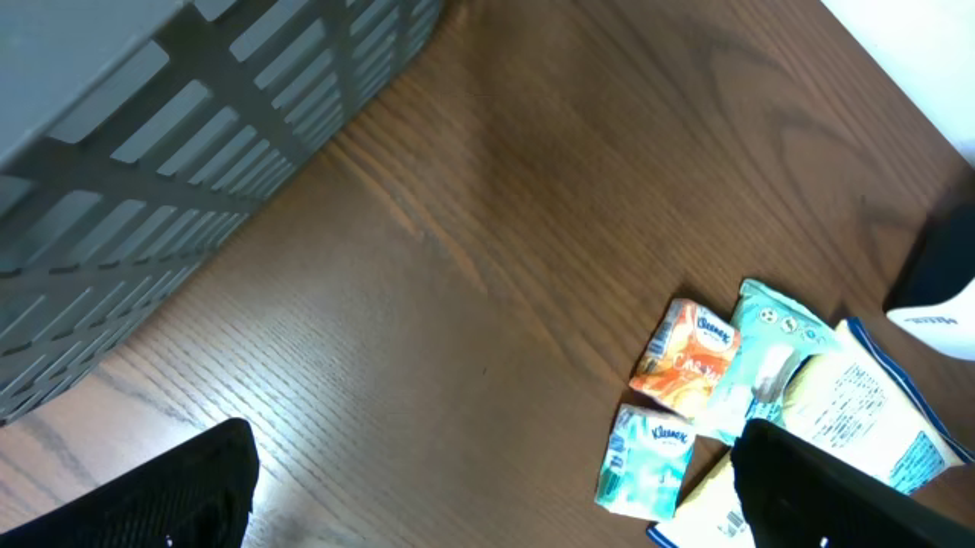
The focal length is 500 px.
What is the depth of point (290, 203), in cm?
32.1
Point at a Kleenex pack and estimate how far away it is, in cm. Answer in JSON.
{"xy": [648, 455], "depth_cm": 33.8}
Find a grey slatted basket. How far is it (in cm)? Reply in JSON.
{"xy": [168, 137], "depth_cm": 13.4}
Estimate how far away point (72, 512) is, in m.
0.06
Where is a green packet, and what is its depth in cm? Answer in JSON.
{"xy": [770, 343], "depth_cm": 35.5}
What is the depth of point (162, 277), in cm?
24.5
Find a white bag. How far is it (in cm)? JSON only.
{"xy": [870, 410], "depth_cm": 35.2}
